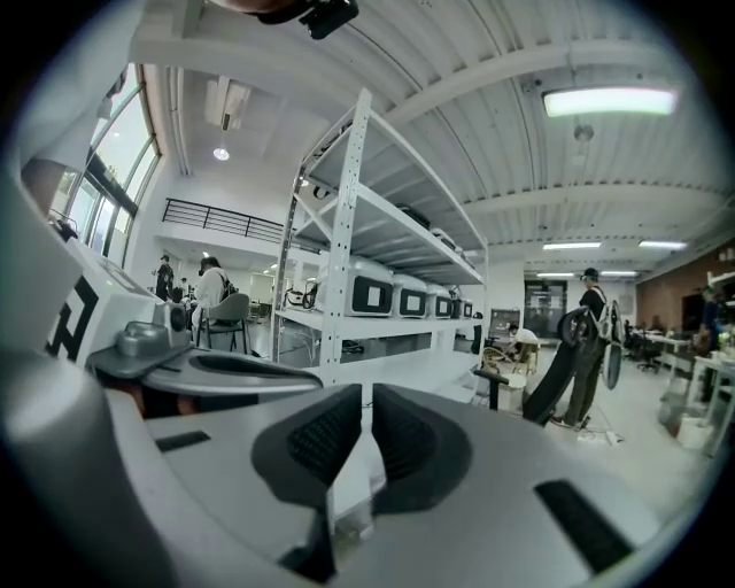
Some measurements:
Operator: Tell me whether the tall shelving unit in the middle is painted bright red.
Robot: No, it's white.
Operator: The chair at (233,308) is how far from the camera? Round it. Reply in plain English.
Robot: The chair at (233,308) lies at roughly 1.4 m from the camera.
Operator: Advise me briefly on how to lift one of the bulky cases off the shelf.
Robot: Use both hands, keeping it level.
Operator: what is distance between the chair at (233,308) and the surface at (401,217)
Round it. Reply in plain English.
Robot: The straight-line distance between the chair at (233,308) and the surface at (401,217) is 1.7 m.
Operator: is the surface at (434,296) nearer to camera compared to the surface at (443,357)
Robot: Yes
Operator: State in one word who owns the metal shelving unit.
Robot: Unknown
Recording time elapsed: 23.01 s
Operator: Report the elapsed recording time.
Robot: The elapsed recording time is 23.01 s.
